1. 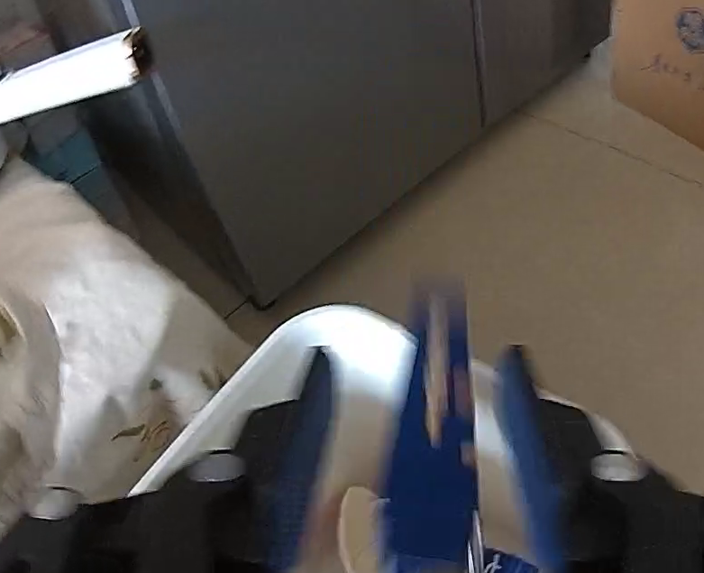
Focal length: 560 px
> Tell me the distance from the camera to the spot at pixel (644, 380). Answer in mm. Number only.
528
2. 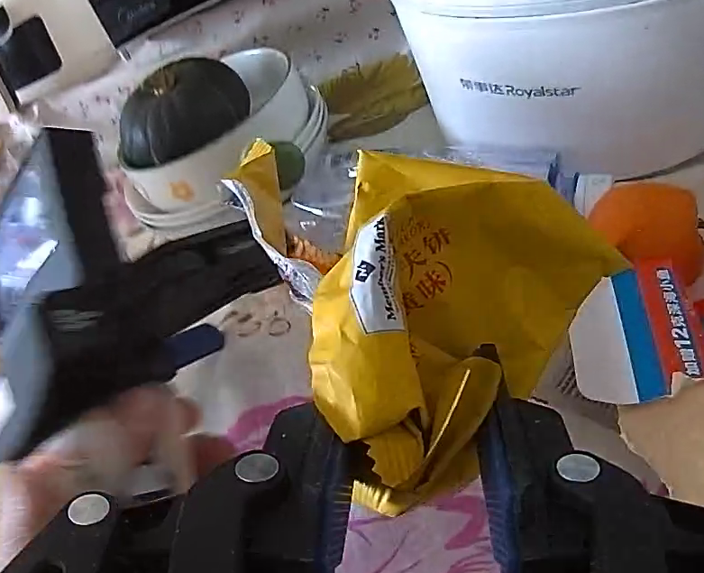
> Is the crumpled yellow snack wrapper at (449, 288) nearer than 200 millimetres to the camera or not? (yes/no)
yes
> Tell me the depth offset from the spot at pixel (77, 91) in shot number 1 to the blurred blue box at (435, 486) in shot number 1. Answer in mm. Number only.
-277
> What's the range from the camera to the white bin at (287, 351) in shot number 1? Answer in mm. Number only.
337
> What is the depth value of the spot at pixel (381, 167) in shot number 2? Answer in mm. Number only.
121
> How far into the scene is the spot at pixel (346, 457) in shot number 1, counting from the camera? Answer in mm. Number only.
426
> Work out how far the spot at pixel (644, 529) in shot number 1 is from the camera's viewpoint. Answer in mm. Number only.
61
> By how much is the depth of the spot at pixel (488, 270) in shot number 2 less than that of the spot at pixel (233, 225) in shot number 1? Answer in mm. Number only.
436
